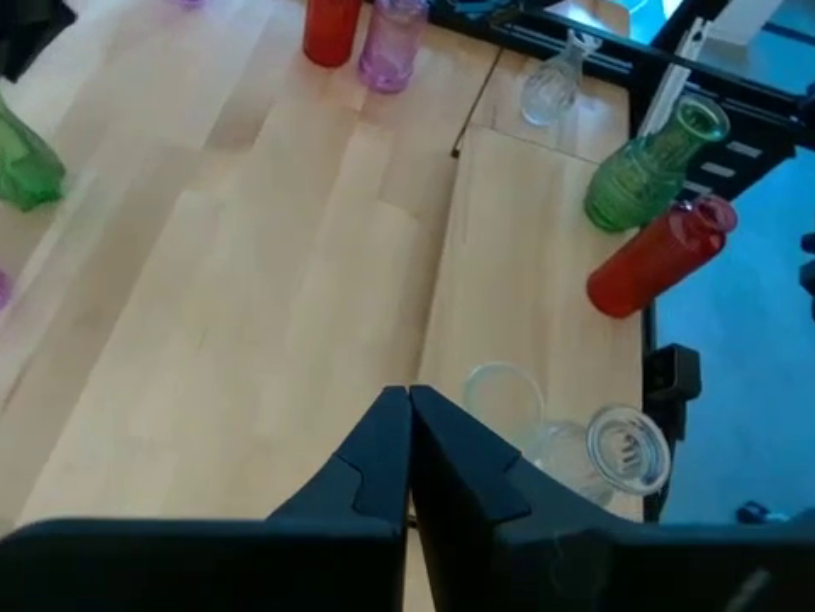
> Suppose the image is mirrored across its horizontal midline. Is the red vase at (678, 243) then right or left of centre?
right
> If you stood beside the camera facing the same way as the lens, which side is the red vase on, left or right?
right
